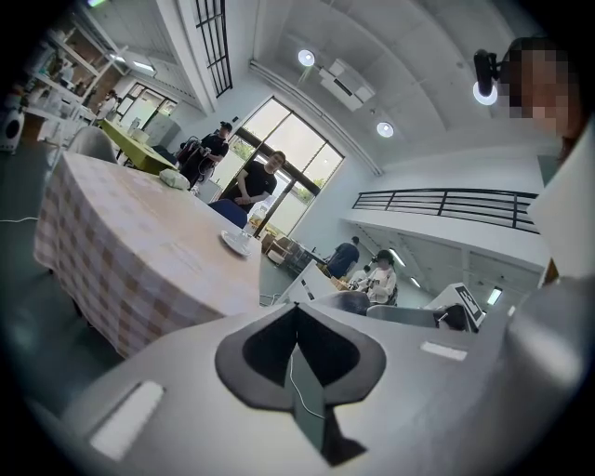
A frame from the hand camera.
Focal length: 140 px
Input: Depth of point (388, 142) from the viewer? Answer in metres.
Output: Looks like 3.718 metres.
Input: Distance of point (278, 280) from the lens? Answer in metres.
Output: Depth: 2.694 metres.
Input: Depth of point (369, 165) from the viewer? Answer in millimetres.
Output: Looks like 4618 millimetres.
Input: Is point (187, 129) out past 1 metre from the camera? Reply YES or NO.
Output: YES
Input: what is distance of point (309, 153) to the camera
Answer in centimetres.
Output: About 441.8 centimetres.
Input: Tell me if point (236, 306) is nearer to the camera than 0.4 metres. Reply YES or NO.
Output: YES
